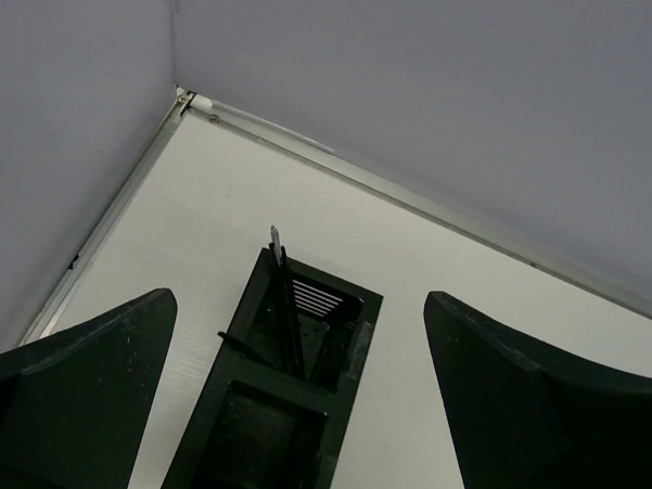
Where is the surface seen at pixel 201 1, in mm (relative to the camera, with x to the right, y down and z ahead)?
(-123, -240, 414)

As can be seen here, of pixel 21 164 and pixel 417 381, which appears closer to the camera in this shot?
pixel 21 164

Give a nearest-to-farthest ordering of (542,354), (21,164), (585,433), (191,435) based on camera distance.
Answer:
1. (585,433)
2. (542,354)
3. (191,435)
4. (21,164)

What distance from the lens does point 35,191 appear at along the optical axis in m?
0.346

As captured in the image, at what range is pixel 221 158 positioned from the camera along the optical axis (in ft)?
1.654

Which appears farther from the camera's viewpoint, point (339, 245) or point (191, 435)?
point (339, 245)

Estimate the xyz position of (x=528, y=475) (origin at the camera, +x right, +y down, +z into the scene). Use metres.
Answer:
(0.038, 0.043, 0.079)

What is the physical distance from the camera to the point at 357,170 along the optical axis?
555 mm

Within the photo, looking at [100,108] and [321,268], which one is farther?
[321,268]

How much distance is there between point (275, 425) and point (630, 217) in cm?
44.3

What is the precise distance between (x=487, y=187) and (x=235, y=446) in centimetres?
39.8

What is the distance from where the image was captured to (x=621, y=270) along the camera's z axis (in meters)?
0.567

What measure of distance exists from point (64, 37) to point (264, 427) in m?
0.356

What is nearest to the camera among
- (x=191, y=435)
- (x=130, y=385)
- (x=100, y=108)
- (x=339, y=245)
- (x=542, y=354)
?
(x=542, y=354)

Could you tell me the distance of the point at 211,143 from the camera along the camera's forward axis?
0.509 metres

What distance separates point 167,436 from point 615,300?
0.578 m

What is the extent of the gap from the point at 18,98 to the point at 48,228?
0.465ft

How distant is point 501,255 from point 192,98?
0.446m

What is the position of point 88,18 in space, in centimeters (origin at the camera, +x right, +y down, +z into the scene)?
(-18.3, -17.4, 32.0)

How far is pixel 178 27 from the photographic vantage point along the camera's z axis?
45.4cm

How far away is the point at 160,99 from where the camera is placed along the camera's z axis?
50.7 cm

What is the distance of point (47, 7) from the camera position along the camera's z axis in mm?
276

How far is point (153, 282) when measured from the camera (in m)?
0.431
